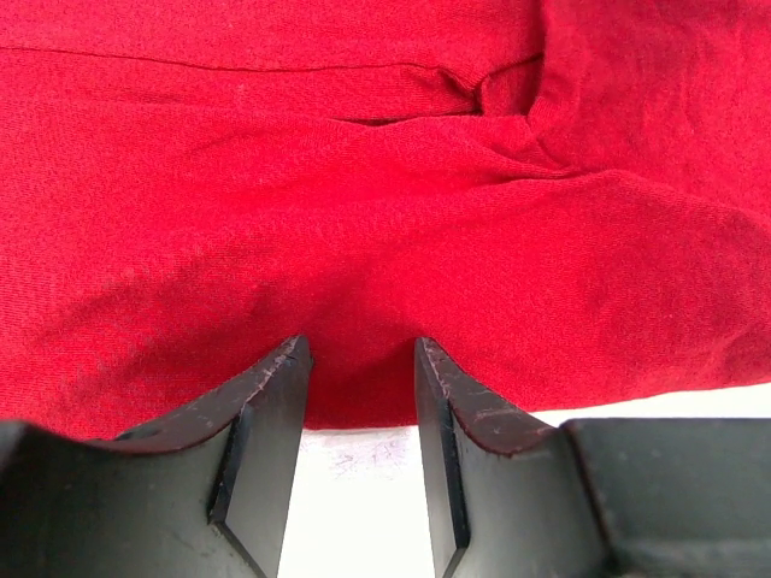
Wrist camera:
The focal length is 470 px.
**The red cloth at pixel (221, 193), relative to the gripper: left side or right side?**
left

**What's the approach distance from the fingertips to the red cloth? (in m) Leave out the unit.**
0.035

